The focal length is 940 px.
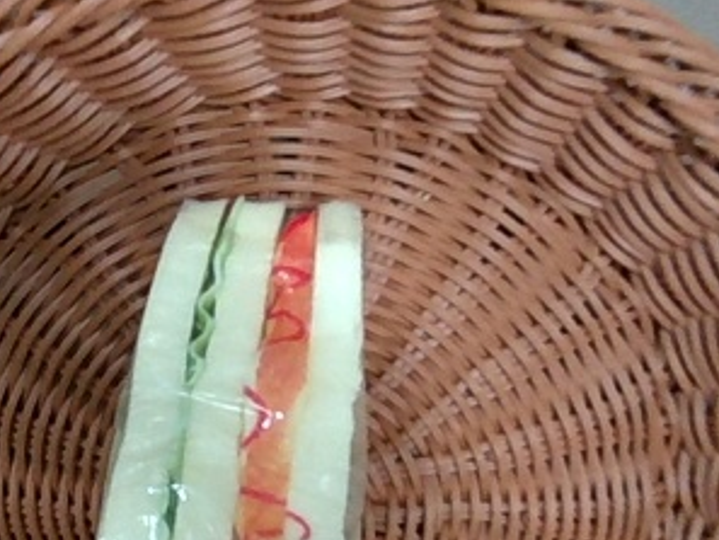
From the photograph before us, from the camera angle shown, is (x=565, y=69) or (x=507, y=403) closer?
(x=565, y=69)

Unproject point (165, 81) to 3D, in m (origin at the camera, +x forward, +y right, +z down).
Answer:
(0.237, -0.049, -0.047)

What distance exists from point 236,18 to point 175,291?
0.212 feet

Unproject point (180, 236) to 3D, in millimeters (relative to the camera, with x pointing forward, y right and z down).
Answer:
(230, -44, -8)

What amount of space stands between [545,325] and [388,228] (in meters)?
0.050

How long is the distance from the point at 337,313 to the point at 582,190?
7.7 cm

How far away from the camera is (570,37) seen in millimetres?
219

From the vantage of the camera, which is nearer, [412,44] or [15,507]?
[412,44]

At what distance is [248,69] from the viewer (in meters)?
0.241

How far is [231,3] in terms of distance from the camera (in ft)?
0.721

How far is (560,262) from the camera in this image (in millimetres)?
263

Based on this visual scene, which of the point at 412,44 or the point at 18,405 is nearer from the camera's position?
the point at 412,44

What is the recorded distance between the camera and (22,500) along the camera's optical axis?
0.857 ft

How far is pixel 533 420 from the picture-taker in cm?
26.6

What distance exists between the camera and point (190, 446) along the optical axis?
19.4cm

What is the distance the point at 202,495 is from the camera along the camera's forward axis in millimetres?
187

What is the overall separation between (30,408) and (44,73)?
0.312 feet

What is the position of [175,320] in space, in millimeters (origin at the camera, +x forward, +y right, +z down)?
(215, -43, 12)

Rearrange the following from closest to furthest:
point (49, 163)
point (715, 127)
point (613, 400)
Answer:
1. point (715, 127)
2. point (49, 163)
3. point (613, 400)

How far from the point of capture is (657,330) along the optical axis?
0.886 feet

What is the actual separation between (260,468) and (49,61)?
0.106 m

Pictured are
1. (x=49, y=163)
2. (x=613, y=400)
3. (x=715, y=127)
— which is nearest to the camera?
(x=715, y=127)

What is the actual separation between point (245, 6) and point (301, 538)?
0.393 feet
